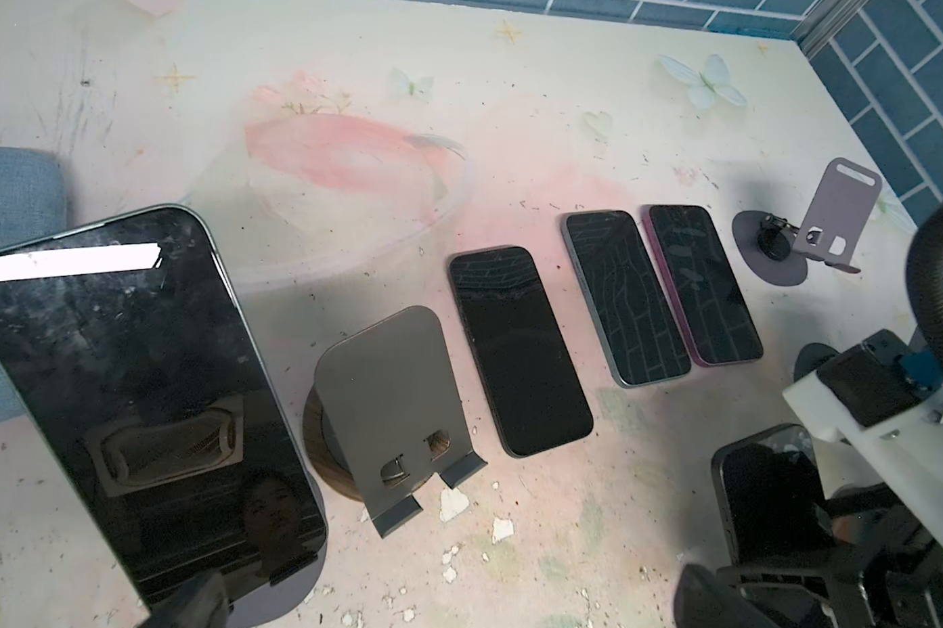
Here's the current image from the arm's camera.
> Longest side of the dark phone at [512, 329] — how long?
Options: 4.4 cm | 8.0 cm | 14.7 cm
14.7 cm
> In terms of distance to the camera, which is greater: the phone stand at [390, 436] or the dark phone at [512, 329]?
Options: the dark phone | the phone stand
the dark phone
